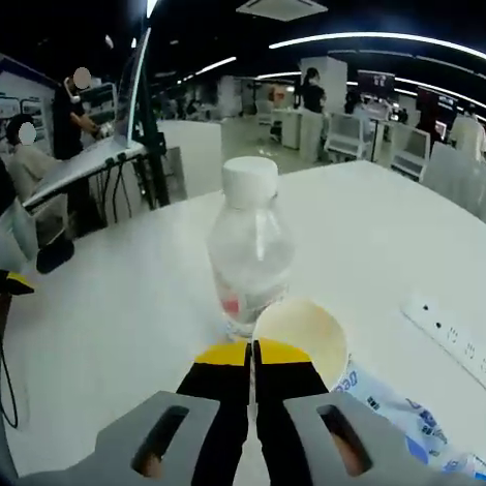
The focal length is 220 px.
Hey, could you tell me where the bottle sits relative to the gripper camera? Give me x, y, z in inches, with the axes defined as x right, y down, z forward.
(0.1, 0.0, 4.9)
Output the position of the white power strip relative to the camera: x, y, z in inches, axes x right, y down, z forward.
(9.1, 3.6, 8.4)
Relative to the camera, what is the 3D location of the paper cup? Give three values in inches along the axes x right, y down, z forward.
(1.3, 2.2, 5.5)
